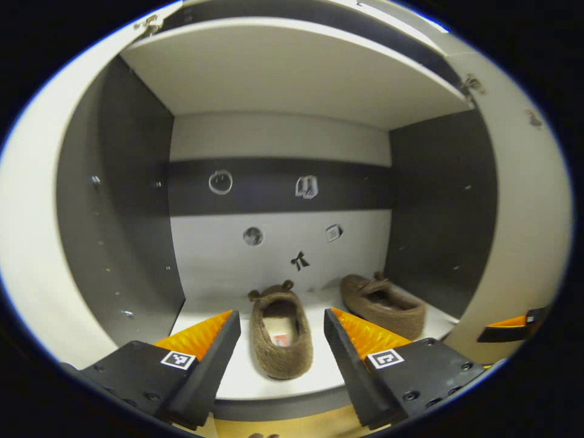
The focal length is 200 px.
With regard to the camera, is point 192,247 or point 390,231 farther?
point 390,231

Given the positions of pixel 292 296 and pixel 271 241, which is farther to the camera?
pixel 271 241

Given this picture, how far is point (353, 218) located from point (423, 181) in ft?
0.61

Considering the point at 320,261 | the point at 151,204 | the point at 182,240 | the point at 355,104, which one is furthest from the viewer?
the point at 320,261

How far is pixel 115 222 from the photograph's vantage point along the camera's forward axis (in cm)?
14.5

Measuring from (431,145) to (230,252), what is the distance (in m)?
0.48

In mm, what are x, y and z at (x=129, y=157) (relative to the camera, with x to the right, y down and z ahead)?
(-201, -90, 168)

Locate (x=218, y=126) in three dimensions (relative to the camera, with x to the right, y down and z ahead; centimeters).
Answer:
(-14.2, -20.9, 32.6)

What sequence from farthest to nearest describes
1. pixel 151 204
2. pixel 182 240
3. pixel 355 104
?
pixel 182 240, pixel 355 104, pixel 151 204

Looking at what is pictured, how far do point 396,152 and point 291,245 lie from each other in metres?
0.36

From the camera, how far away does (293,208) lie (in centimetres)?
38.7

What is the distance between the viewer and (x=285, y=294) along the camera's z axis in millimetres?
281

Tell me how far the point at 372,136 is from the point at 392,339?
473 mm

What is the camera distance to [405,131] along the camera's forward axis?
1.175ft

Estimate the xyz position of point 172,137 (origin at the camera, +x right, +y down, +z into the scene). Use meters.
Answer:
(-0.238, -0.189, 0.308)

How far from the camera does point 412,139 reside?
1.121 ft

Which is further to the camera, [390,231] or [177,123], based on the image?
[390,231]

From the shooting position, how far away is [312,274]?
16.56 inches

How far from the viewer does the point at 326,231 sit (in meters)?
0.41

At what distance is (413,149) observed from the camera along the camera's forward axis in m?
0.35

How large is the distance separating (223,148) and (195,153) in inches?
2.23

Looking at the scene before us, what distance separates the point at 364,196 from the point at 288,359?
39.1cm

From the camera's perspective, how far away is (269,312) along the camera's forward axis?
0.920 feet
